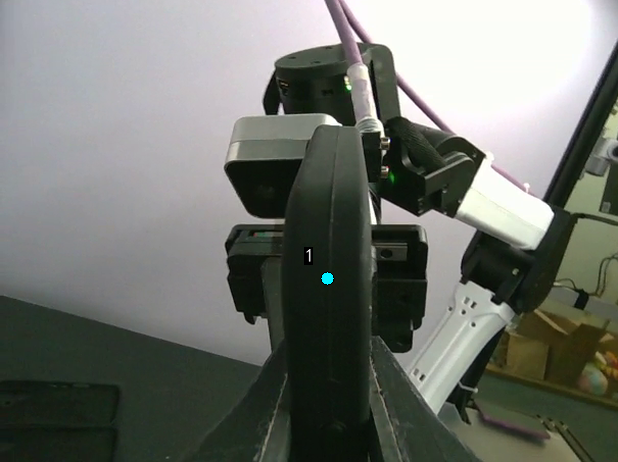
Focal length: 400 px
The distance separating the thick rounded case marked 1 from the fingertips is 1.5 inches.
